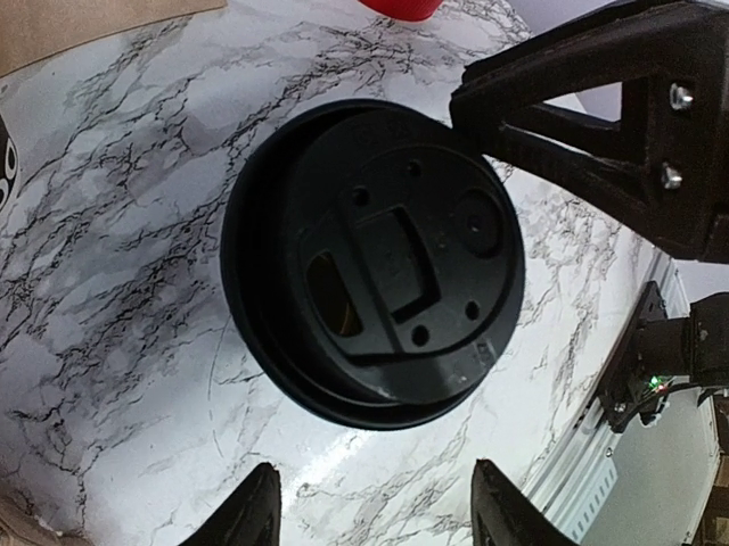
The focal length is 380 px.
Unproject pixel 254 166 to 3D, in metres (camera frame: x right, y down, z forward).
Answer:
(-0.026, -0.025, 0.080)

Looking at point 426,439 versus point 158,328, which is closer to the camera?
point 158,328

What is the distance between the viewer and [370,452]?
202 mm

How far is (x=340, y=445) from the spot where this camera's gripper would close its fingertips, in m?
0.110

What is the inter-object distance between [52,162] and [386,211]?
0.624 ft

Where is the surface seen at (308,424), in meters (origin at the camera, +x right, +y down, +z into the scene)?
(-0.033, 0.075, 0.190)

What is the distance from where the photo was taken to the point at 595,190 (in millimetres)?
91

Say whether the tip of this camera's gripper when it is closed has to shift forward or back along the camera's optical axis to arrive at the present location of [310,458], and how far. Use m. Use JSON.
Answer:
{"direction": "forward", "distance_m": 0.094}

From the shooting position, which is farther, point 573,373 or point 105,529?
point 573,373

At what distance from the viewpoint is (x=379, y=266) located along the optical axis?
82mm

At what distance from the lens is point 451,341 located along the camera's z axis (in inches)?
3.49

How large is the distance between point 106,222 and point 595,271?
1.283 feet

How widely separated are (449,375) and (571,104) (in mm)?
430

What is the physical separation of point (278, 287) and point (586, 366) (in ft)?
1.049

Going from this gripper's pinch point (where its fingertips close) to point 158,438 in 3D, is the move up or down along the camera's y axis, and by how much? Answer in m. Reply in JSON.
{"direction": "down", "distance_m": 0.023}

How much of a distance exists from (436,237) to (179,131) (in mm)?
170

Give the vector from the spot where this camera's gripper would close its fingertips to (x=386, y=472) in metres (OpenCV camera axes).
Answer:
(0.008, 0.058, 0.111)

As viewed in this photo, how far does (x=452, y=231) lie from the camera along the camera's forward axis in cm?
9.2

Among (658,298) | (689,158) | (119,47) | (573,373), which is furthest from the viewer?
(658,298)

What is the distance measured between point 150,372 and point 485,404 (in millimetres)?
205

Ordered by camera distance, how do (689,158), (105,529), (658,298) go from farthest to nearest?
(658,298) → (105,529) → (689,158)

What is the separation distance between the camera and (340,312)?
0.252 feet

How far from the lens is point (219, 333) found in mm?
178

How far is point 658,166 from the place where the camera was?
75 mm

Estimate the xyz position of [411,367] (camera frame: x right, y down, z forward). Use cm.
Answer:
(0.9, 1.9, 8.2)

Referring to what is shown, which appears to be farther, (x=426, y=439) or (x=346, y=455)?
(x=426, y=439)

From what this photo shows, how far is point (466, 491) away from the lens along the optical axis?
0.225 metres
